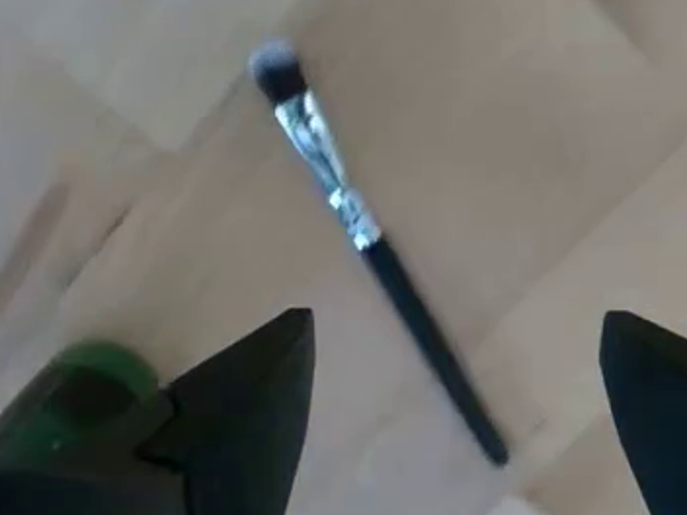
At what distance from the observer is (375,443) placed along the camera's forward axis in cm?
19.2

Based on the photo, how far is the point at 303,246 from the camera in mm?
170

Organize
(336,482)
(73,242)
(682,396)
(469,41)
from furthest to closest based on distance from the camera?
(336,482)
(73,242)
(469,41)
(682,396)

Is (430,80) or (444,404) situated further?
(444,404)

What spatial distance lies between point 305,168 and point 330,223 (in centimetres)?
1.6

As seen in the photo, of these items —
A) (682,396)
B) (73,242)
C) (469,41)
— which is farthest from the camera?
(73,242)

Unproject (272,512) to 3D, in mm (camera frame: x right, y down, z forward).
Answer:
(-9, 34, 86)

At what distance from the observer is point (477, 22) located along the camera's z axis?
147 millimetres

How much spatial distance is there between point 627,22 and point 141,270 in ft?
0.46

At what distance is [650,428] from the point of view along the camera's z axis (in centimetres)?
8.6

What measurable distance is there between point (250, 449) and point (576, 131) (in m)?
0.12

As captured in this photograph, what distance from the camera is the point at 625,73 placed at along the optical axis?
0.493 ft

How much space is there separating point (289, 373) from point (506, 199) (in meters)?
0.09

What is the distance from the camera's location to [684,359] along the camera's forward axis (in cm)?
8.1

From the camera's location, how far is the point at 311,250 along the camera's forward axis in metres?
0.17

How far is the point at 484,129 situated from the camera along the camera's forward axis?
157 mm

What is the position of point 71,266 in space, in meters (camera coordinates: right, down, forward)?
(-0.071, 0.002, 0.174)

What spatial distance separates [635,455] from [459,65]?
0.10m

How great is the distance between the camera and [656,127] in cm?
15.5

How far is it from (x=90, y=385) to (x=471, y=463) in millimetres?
111

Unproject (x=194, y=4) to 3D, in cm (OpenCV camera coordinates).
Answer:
(-3.4, -5.9, 14.9)

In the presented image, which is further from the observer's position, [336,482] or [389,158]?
[336,482]

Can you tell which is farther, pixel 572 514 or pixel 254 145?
pixel 572 514
